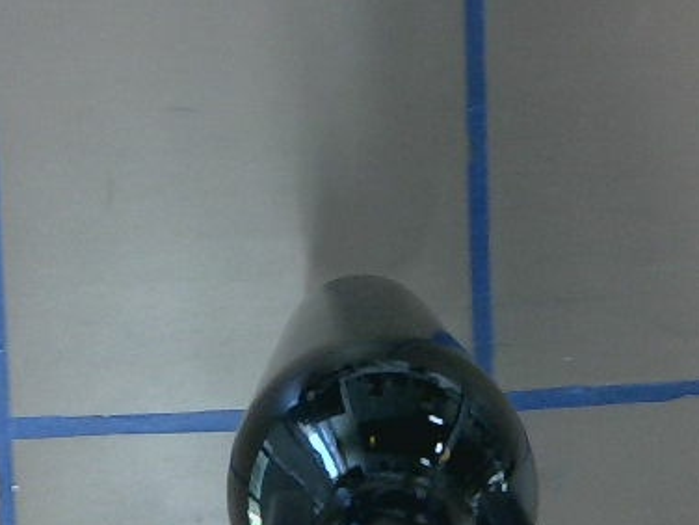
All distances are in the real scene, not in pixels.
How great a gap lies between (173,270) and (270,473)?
248 mm

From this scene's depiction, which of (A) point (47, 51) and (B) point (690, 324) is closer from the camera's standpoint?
(A) point (47, 51)

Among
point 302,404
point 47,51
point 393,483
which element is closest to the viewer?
point 393,483

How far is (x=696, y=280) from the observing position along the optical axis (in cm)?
43.9

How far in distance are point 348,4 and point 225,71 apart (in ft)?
0.224

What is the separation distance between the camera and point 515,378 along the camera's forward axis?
439 mm

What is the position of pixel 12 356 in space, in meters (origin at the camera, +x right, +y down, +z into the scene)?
(-0.167, 0.047, 0.425)

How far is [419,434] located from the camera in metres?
0.183

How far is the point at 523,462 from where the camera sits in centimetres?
20.0

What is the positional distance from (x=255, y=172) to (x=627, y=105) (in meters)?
0.188

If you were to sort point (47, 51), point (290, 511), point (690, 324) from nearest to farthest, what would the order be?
point (290, 511) → point (47, 51) → point (690, 324)

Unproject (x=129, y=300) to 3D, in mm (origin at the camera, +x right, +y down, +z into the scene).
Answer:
(-109, 19, 426)

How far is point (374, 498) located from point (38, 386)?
307 millimetres

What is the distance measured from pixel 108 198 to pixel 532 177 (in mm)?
210

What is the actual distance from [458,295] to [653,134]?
0.126 metres

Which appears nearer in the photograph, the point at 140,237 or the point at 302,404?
the point at 302,404

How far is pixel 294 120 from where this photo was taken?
421 mm

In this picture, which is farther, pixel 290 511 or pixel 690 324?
pixel 690 324

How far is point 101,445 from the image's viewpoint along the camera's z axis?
1.417 feet

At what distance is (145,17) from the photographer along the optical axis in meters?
0.412

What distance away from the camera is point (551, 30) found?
423 millimetres

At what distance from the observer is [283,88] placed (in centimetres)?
41.9

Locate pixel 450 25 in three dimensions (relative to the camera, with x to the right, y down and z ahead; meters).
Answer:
(0.050, -0.117, 0.420)
